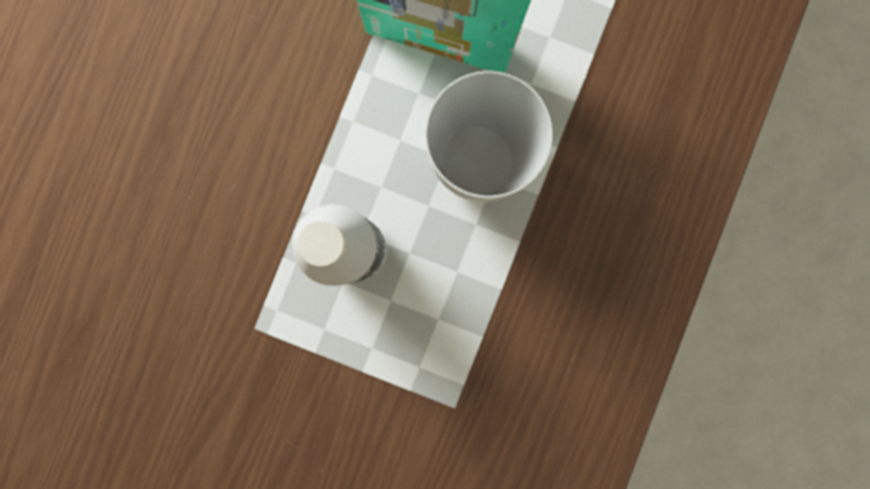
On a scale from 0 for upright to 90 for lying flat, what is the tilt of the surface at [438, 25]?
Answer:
0°
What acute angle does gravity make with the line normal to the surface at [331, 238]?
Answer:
0°
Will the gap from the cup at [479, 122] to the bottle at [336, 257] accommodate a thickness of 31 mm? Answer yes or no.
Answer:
yes
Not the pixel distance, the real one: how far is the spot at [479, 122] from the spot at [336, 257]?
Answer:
227 mm
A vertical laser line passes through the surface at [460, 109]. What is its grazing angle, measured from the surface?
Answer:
8°
